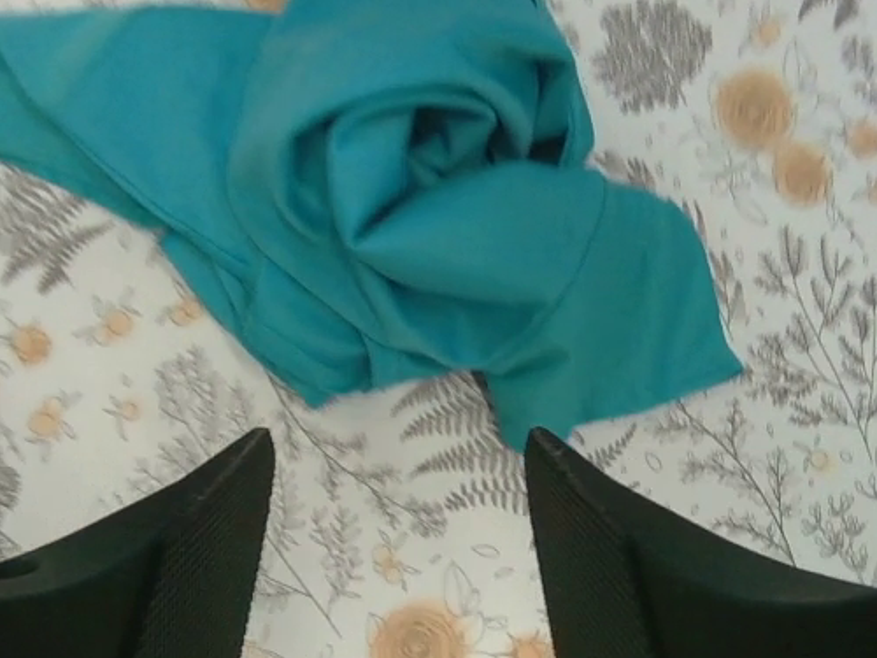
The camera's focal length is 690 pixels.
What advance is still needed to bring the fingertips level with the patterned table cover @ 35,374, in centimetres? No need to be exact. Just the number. 12
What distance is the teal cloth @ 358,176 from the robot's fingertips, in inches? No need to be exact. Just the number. 5
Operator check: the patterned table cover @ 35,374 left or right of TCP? left
